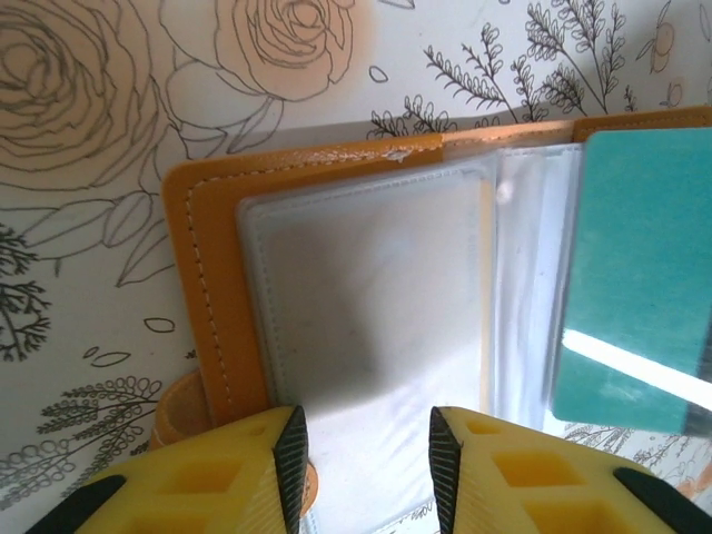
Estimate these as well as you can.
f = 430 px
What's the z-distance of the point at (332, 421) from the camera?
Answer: 9.8 centimetres
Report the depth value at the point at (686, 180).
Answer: 10.3 centimetres
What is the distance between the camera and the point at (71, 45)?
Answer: 6.4 centimetres
